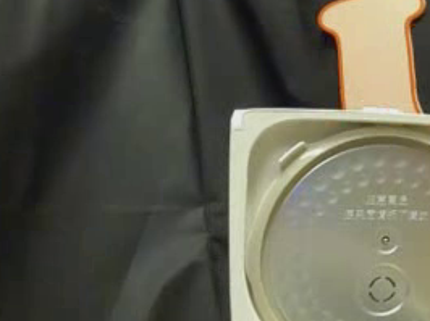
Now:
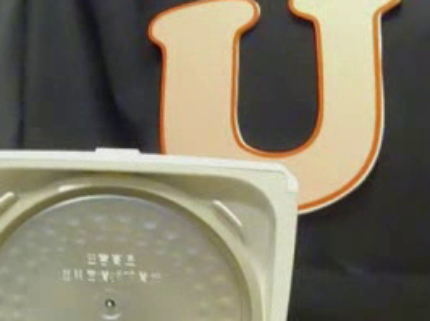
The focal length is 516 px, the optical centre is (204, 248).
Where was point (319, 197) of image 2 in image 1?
out of view
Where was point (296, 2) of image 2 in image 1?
out of view
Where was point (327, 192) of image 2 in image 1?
out of view
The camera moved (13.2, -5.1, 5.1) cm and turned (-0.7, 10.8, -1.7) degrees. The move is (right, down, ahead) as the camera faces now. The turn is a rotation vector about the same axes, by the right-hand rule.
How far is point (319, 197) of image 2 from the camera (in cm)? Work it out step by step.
Same point in image 1: out of view, so can't triangulate
Estimated depth ≈ 56.3 cm
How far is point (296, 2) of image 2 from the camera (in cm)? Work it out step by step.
Same point in image 1: out of view, so can't triangulate
Estimated depth ≈ 56.3 cm
